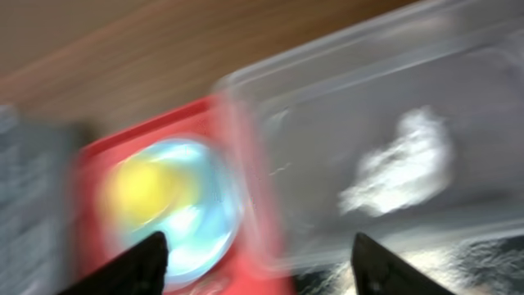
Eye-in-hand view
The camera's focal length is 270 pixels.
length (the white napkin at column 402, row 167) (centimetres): 12.5
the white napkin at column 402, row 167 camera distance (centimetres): 28.6
